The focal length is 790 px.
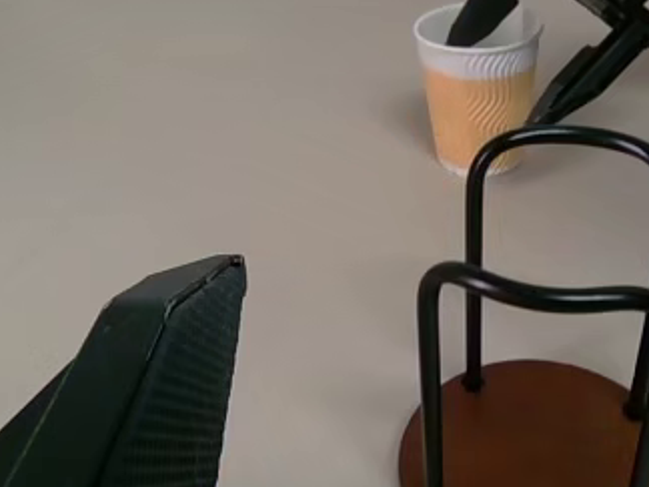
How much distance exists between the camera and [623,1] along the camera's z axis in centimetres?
36.9

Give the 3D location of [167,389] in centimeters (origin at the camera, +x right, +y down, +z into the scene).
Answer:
(-1.4, 1.4, 7.5)

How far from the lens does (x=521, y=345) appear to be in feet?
1.116

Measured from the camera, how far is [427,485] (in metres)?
0.250

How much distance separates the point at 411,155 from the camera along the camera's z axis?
477 millimetres

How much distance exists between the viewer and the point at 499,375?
31.2cm

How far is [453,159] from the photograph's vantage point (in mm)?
454

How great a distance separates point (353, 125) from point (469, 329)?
0.826ft

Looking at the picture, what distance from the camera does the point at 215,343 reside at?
0.303 feet

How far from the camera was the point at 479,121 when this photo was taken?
0.432 m

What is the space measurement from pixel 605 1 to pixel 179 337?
0.355 metres

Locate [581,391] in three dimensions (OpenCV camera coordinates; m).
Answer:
(0.100, 0.058, 0.301)

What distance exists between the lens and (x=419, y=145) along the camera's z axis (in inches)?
19.08

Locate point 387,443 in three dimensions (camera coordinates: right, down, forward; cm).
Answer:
(2.5, 7.8, 30.8)
